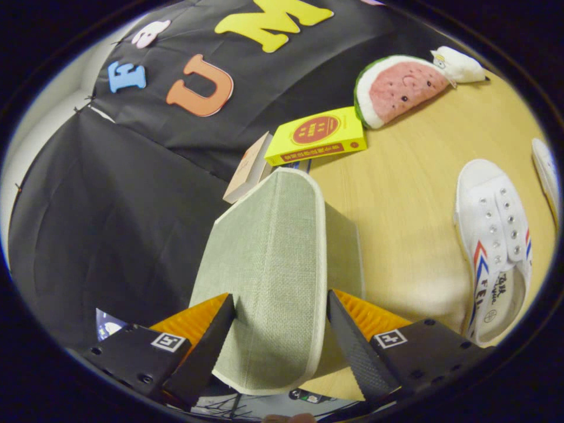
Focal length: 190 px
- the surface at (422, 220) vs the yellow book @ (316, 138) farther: the yellow book @ (316, 138)
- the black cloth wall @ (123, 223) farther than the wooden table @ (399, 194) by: 40.7 cm
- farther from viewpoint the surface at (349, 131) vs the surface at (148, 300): the surface at (148, 300)
